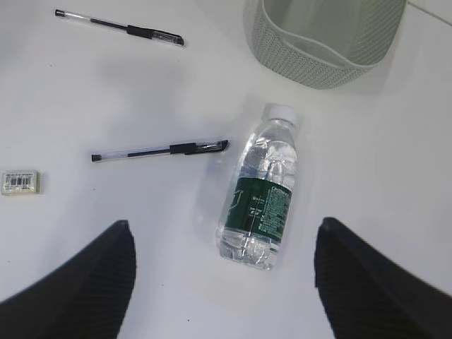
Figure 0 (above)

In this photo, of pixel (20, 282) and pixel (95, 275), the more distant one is pixel (20, 282).
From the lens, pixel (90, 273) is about 8 cm away.
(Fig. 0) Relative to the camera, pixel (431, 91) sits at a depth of 49 cm.
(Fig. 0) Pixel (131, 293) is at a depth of 11 cm.
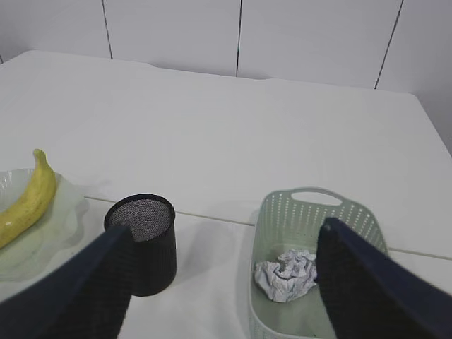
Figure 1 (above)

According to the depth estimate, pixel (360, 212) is 47 cm from the camera.
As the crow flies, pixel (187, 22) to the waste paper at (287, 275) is 79 cm.
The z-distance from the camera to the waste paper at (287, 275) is 43 cm.
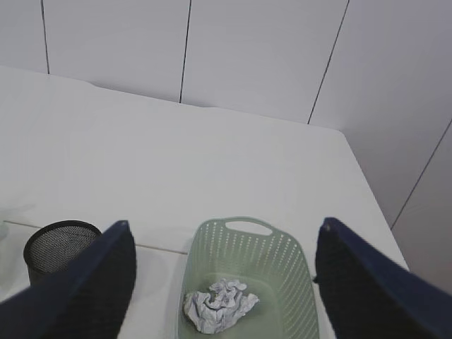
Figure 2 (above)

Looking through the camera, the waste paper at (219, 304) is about 43 cm away.
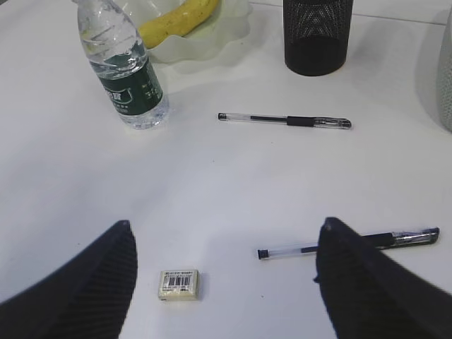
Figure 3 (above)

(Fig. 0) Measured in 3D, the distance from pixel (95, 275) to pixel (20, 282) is 31 cm.
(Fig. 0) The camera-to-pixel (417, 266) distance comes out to 41 cm.
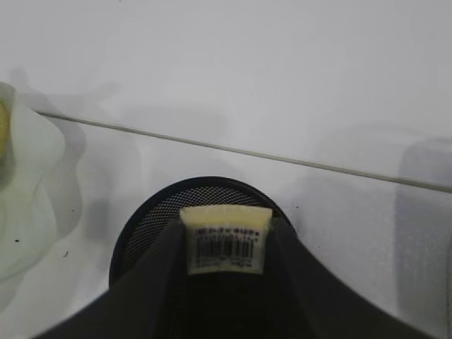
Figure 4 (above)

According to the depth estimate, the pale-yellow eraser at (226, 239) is 11 cm from the camera.
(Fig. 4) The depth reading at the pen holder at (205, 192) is 18 cm.
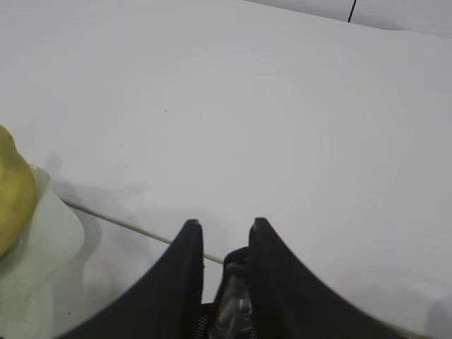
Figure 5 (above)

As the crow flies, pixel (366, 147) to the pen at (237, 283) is 32 cm.
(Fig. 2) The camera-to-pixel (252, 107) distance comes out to 104 cm.
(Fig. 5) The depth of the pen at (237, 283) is 14 cm.
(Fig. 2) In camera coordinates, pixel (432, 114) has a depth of 99 cm.
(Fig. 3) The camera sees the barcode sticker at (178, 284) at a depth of 29 cm.
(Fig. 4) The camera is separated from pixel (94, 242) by 26 cm.
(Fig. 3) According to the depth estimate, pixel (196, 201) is 35 cm from the camera.
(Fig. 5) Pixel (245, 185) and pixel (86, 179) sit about 16 cm from each other.
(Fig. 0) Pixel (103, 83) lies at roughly 40 cm from the camera.
